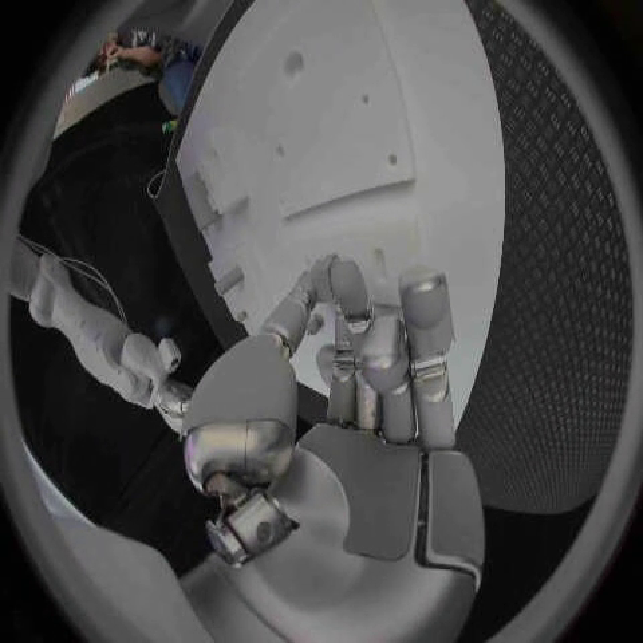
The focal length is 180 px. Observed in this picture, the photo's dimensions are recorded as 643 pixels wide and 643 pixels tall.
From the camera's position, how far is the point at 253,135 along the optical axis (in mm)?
113

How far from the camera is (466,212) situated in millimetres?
73

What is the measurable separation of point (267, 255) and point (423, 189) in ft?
0.523

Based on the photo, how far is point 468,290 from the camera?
0.303 feet

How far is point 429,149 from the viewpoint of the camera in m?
0.069

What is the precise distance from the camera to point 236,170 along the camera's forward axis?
14.1 centimetres

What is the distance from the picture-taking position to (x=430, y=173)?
75 mm

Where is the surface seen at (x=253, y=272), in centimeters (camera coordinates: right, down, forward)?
(-8.5, -4.9, 20.6)

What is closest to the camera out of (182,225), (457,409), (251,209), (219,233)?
(457,409)

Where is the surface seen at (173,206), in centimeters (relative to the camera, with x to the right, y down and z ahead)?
(-36.7, -22.7, 31.2)

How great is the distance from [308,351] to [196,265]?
14.21 inches

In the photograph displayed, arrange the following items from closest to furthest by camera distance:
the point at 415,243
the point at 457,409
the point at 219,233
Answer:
the point at 415,243
the point at 457,409
the point at 219,233

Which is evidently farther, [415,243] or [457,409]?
[457,409]

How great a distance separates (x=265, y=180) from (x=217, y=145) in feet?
0.203

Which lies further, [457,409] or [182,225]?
[182,225]

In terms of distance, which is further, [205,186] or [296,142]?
[205,186]

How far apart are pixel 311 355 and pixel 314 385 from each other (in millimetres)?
66

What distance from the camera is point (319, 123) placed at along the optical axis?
0.085 metres

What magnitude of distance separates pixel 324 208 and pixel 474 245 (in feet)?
0.339

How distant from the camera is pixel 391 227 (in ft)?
0.325

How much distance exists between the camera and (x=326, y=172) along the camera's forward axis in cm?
10.1

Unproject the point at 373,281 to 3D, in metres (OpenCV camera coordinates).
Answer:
(0.035, -0.024, 0.126)

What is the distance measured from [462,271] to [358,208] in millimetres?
75
